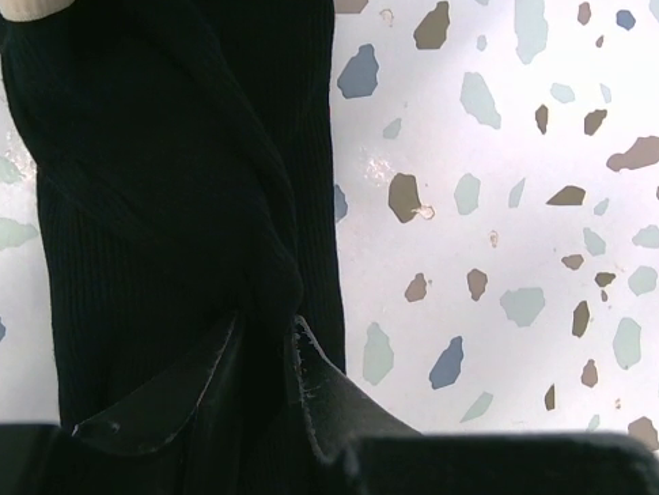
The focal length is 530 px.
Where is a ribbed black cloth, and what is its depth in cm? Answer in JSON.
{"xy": [171, 113], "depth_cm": 13.4}
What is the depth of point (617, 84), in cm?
20.3
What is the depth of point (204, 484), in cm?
7.4
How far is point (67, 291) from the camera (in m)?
0.140
